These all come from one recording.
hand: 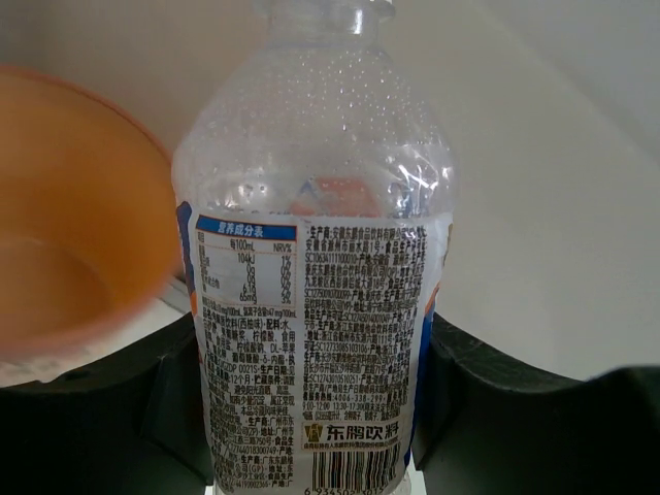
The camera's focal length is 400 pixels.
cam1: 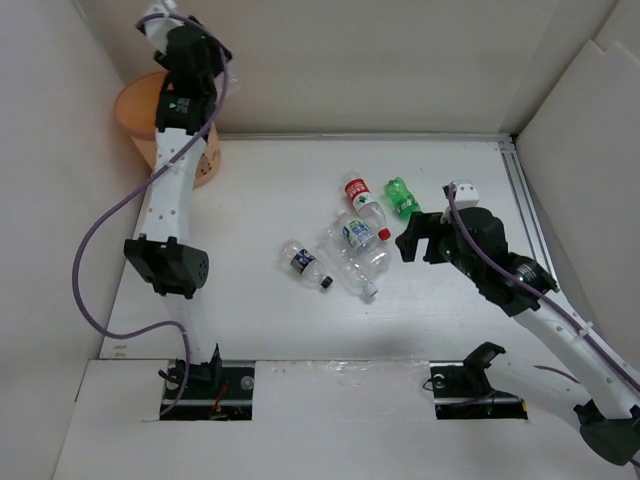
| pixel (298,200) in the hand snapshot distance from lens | 7.4 cm |
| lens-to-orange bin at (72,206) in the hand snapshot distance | 41.1 cm |
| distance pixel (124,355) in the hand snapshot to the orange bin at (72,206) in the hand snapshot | 39.8 cm |
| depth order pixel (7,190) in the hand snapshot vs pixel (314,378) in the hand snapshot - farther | pixel (7,190) in the hand snapshot |
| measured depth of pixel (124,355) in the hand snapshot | 8.8 cm |
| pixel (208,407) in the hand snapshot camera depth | 8.7 cm |
